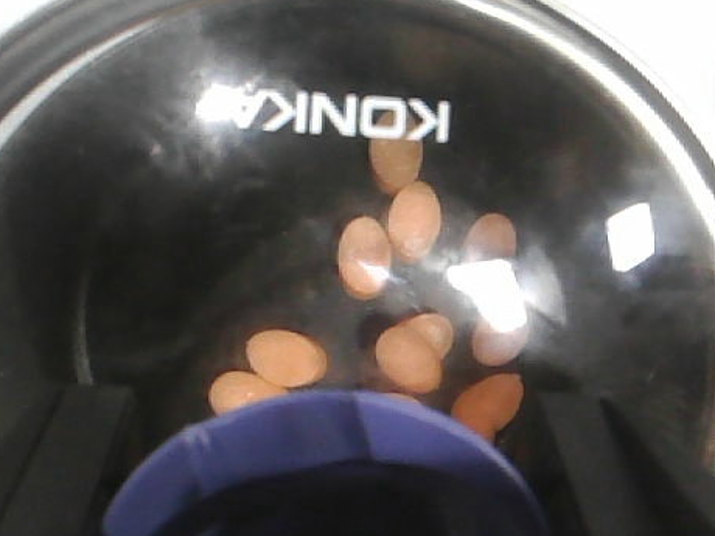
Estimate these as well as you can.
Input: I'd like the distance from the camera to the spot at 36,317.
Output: roughly 0.211 m
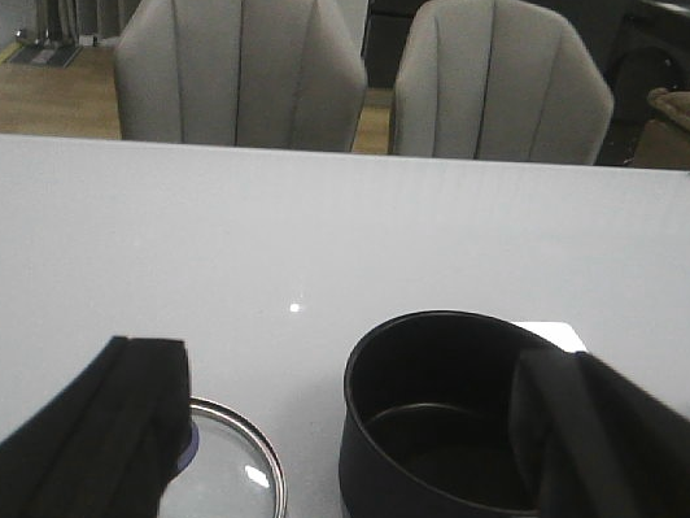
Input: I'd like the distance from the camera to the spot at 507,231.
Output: roughly 0.771 m
